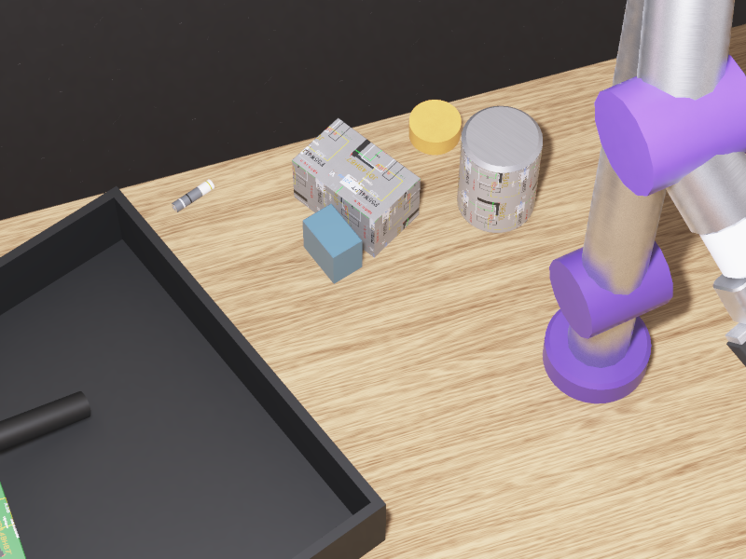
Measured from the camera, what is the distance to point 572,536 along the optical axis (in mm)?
1705

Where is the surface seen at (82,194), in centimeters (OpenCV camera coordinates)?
(-35.6, -10.5, 241.9)

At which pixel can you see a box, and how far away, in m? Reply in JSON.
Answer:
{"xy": [357, 184], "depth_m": 1.812}

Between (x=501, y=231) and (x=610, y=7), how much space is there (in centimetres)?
67.5

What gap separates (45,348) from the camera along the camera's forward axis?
1794mm

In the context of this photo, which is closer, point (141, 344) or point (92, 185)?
point (141, 344)

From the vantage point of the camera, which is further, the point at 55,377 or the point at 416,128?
the point at 416,128

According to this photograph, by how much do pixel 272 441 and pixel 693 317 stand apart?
15.94 inches

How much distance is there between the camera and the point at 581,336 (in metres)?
1.678

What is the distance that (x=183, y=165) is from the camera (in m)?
2.435

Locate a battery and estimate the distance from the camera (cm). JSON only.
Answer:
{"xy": [192, 196], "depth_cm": 187.1}

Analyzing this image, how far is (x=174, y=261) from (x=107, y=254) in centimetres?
11.3

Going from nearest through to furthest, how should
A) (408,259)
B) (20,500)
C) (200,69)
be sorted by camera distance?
(20,500)
(408,259)
(200,69)

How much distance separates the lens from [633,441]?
5.746 feet

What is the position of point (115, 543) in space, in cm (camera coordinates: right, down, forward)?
(-22.2, 22.8, 169.7)

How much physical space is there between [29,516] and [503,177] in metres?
0.515

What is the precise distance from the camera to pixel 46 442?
174.6 cm

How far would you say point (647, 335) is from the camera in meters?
1.768

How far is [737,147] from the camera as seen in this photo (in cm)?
124.5
